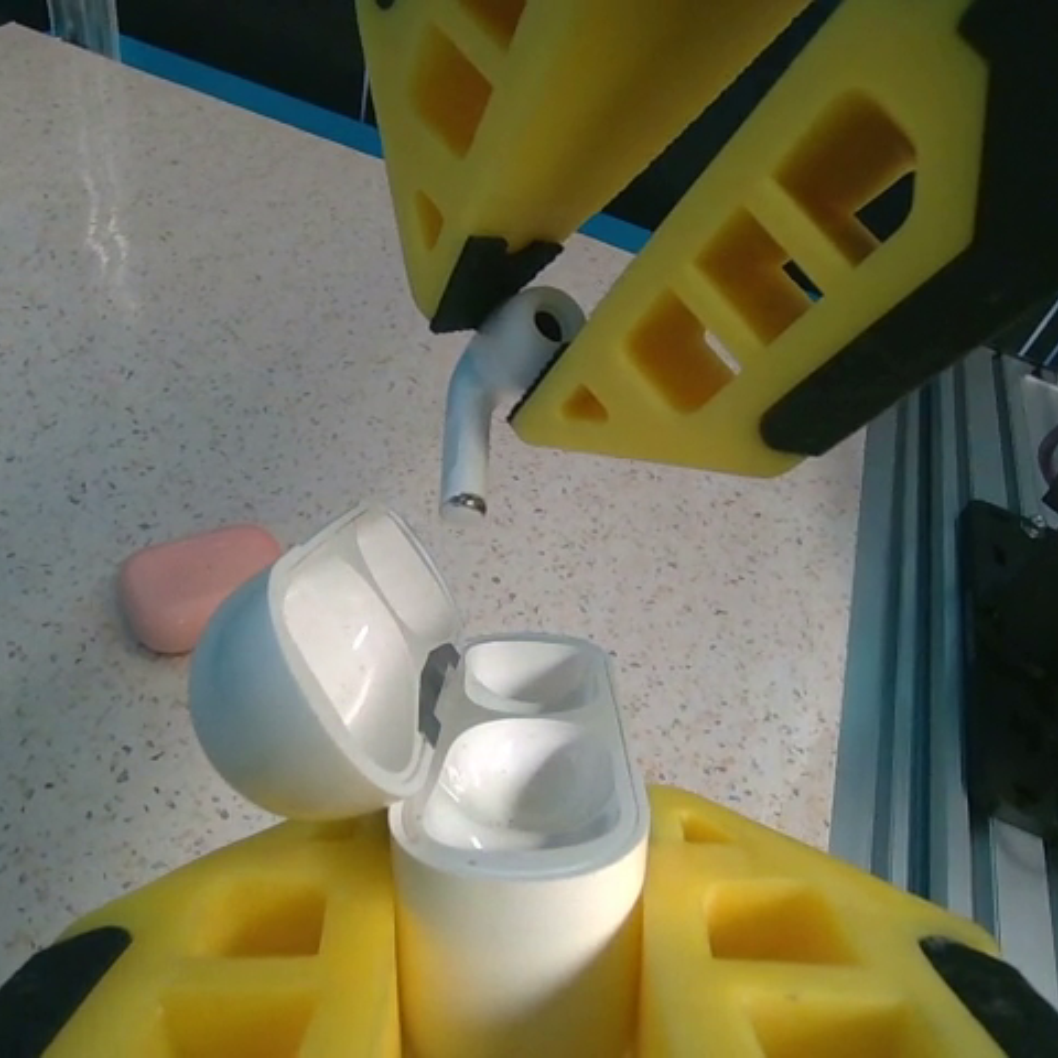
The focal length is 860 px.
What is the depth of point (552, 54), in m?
0.077
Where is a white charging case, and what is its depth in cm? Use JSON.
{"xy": [512, 871], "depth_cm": 6.1}
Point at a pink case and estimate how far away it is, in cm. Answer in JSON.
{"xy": [197, 583], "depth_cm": 30.5}
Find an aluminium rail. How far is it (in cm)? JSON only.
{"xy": [926, 662], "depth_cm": 39.3}
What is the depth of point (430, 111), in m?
0.093
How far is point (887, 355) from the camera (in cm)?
6.9
